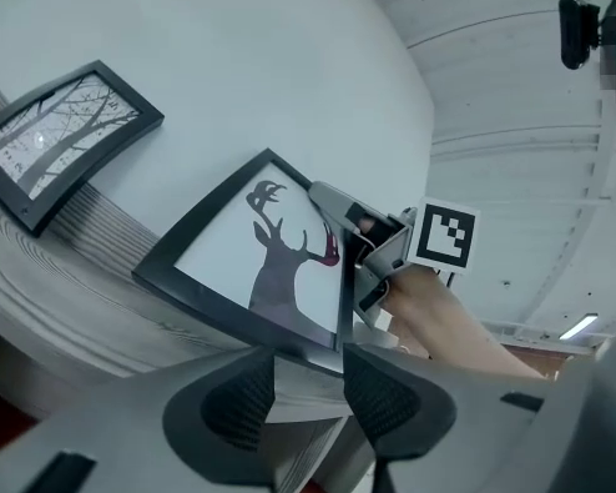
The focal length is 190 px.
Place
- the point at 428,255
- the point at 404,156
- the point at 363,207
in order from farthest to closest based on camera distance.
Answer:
the point at 404,156 → the point at 363,207 → the point at 428,255

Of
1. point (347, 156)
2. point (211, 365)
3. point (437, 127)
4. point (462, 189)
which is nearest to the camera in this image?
point (211, 365)

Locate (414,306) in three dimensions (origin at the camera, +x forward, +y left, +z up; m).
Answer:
(0.176, -0.111, -0.062)

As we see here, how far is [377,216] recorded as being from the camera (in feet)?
0.60

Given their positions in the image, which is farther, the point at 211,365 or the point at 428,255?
the point at 428,255

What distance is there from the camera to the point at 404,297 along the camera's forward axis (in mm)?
181

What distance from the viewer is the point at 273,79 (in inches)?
8.90

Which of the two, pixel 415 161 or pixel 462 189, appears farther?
pixel 462 189

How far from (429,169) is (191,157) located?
1.92 meters

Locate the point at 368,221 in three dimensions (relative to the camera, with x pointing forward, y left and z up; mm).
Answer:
(190, -63, 26)

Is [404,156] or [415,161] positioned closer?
[404,156]

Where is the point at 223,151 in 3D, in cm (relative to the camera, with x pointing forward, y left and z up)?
(19.0, 9.5, 10.8)

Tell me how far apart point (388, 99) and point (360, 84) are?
0.567ft

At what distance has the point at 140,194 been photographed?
0.453 ft

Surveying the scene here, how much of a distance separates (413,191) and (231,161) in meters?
0.61

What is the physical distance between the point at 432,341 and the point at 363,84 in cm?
56.9

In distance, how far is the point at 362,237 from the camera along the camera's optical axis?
19.7 centimetres

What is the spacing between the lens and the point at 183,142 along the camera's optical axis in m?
0.16

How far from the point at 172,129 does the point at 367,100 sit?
17.86 inches

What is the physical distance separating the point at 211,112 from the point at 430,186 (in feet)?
6.64

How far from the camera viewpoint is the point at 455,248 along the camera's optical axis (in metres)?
0.14

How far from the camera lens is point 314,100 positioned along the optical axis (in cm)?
28.1

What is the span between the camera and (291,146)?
252 millimetres
